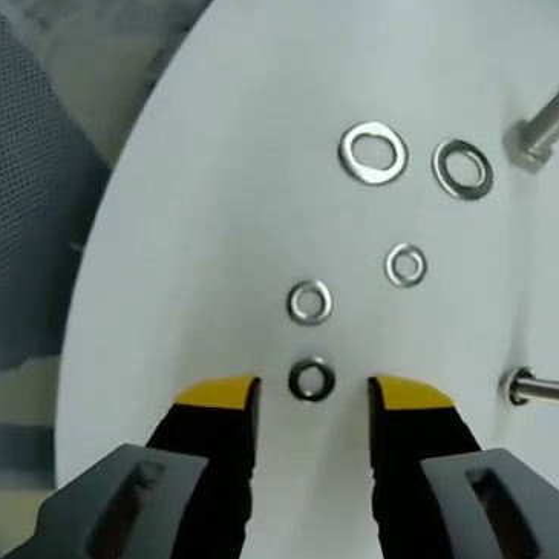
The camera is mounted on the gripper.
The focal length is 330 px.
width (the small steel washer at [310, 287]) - 0.7 inches
